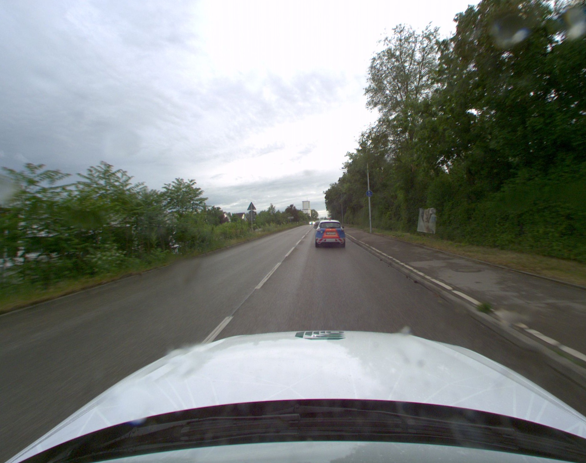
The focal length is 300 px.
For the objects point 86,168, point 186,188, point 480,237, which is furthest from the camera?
point 186,188

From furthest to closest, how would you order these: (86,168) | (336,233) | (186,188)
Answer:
(336,233)
(186,188)
(86,168)

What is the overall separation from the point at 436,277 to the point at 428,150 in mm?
11062

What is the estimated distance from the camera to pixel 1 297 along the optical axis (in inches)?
224

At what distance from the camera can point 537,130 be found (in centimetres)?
807

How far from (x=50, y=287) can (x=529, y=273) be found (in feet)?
34.2

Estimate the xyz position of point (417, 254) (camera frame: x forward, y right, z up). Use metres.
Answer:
(11.24, 4.83, -0.88)

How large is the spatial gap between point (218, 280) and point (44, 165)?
194 inches

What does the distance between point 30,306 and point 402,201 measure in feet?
77.2

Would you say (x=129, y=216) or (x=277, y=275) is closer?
(x=277, y=275)

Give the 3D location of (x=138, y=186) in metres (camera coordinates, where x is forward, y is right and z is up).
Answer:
(11.22, -5.54, 1.62)

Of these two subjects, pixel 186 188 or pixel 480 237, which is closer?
pixel 480 237

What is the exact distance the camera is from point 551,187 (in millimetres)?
8086

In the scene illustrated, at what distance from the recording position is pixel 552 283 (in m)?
5.65

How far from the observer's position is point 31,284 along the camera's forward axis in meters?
7.07

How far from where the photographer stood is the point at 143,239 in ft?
40.0

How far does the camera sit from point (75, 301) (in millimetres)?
6528

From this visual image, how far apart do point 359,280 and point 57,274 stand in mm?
7259

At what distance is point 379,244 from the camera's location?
1621 cm

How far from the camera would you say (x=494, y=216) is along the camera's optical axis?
35.3ft

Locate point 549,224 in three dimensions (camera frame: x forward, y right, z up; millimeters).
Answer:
(8114, 7469, 193)

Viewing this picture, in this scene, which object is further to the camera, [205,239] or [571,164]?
[205,239]

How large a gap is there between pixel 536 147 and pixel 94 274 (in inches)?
517
